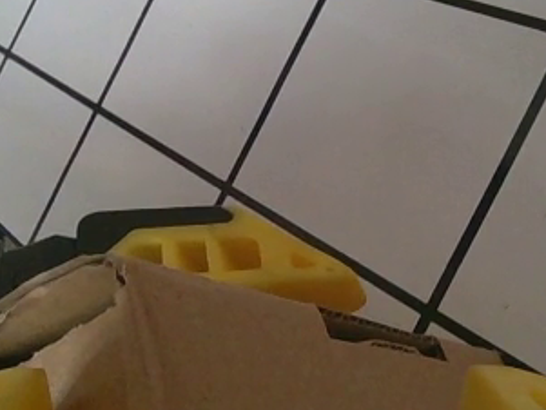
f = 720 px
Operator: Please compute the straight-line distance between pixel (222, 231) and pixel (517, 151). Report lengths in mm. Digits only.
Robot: 104
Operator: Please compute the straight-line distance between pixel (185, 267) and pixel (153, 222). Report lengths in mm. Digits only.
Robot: 16
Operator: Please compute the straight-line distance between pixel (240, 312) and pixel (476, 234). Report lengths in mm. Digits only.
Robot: 141
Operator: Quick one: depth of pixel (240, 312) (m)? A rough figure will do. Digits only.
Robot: 0.11
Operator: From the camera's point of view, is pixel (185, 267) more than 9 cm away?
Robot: Yes.
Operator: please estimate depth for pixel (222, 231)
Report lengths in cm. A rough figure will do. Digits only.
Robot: 19
